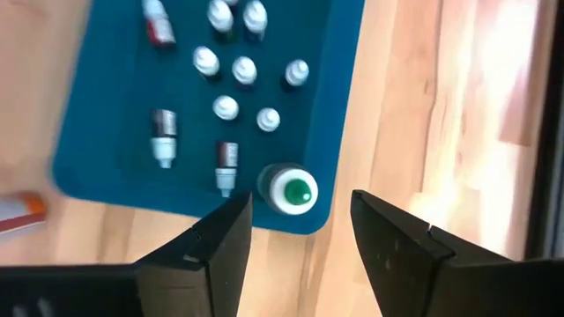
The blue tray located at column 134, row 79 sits 8.3 in from the gripper's fingertips.
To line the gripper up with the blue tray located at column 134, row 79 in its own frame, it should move 5.4 in left and 1.3 in up.
